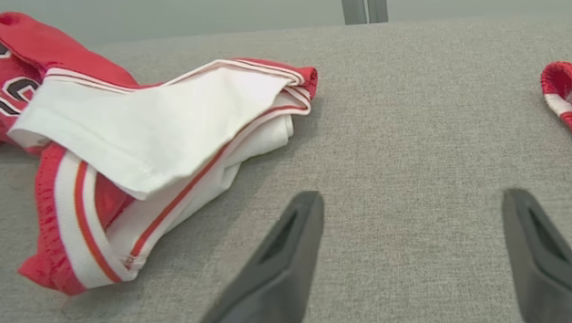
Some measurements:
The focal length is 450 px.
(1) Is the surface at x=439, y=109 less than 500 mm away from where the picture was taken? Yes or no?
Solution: yes
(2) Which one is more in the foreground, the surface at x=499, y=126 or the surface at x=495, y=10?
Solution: surface at x=499, y=126
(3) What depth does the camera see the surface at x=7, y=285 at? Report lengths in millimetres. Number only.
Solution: 274
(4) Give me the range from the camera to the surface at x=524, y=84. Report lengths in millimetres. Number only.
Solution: 308
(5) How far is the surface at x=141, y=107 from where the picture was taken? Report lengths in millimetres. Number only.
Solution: 275
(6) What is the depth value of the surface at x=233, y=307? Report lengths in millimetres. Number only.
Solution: 79
